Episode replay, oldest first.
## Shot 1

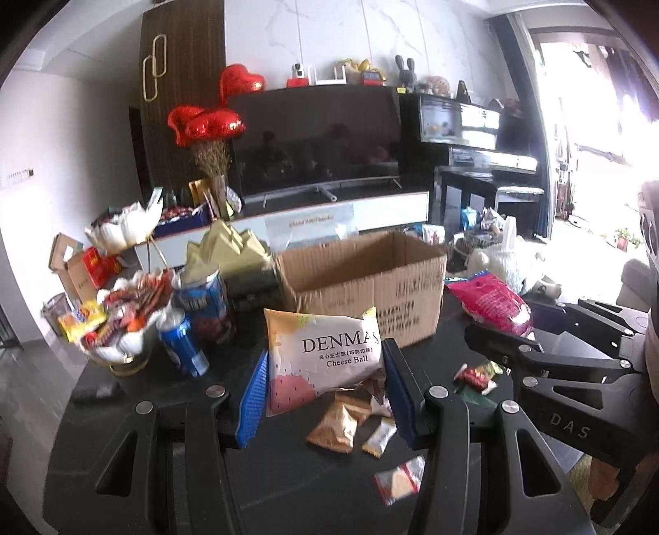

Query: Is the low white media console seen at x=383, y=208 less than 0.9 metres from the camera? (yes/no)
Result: No
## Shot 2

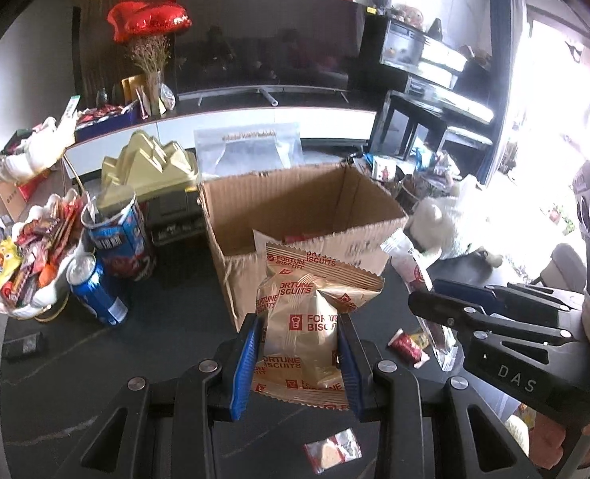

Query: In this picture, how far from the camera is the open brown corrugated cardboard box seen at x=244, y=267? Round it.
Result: 0.2 metres
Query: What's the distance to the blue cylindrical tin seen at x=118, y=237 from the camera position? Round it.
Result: 0.3 metres
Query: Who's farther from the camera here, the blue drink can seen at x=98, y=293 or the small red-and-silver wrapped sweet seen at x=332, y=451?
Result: The blue drink can
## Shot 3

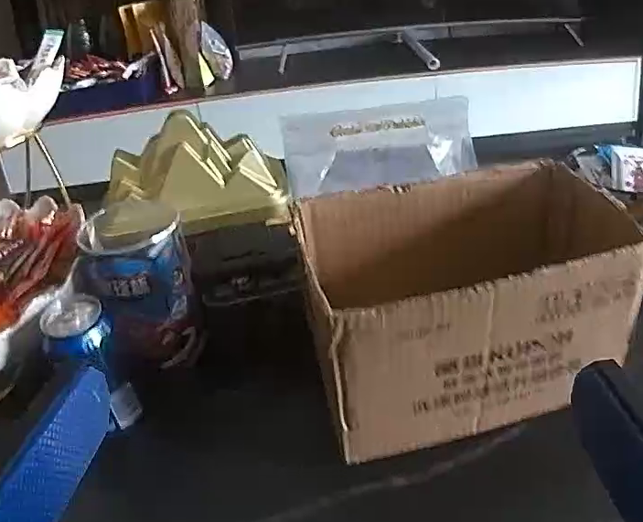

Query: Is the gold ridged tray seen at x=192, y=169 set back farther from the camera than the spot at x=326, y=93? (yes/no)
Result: No
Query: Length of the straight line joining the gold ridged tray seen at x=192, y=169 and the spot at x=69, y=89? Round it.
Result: 1.1 metres
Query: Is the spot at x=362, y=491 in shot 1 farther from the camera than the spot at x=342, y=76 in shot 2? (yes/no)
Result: No
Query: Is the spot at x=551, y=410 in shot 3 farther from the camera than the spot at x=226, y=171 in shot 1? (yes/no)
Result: No
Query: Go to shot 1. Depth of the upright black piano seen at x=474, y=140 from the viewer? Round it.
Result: 1.6 metres
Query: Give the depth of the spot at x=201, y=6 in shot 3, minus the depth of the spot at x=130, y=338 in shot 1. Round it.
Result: 1.2 metres
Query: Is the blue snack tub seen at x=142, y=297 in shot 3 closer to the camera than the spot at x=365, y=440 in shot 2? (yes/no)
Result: No
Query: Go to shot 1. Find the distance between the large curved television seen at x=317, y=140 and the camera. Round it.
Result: 1.5 metres
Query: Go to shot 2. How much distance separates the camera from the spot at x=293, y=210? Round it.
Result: 0.4 metres
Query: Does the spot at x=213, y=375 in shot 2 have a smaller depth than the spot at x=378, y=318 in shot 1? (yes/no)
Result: Yes
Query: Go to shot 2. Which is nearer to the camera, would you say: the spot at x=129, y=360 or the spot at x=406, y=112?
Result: The spot at x=129, y=360
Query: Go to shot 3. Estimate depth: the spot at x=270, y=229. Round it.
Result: 0.6 metres
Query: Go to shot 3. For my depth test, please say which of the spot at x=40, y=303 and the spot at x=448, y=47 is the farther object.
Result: The spot at x=448, y=47
